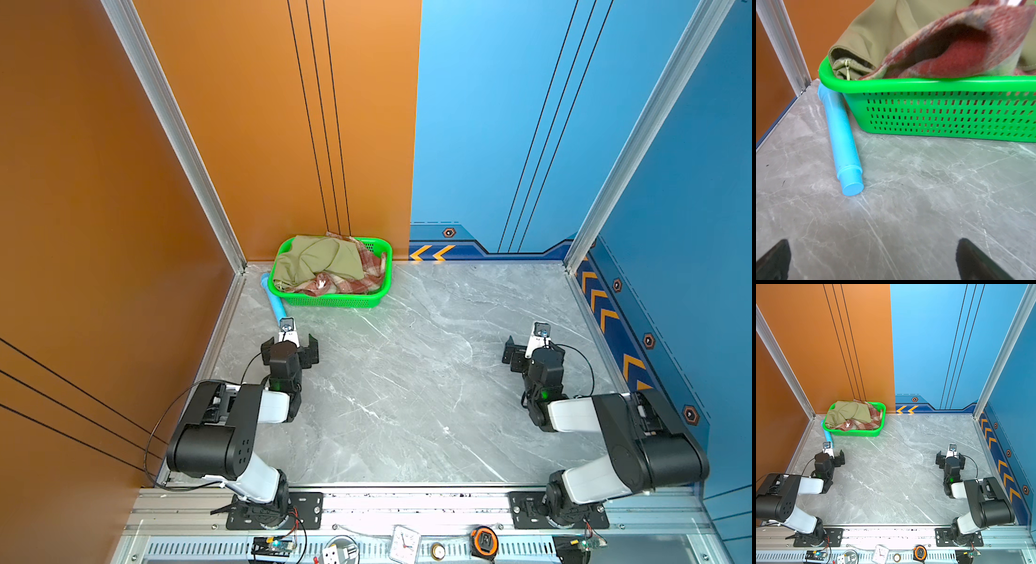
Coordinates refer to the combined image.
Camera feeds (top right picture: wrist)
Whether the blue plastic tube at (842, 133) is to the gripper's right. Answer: No.
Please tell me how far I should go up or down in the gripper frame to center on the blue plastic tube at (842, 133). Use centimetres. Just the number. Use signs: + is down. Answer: -0.4
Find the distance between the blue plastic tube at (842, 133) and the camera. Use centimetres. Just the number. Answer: 23.1
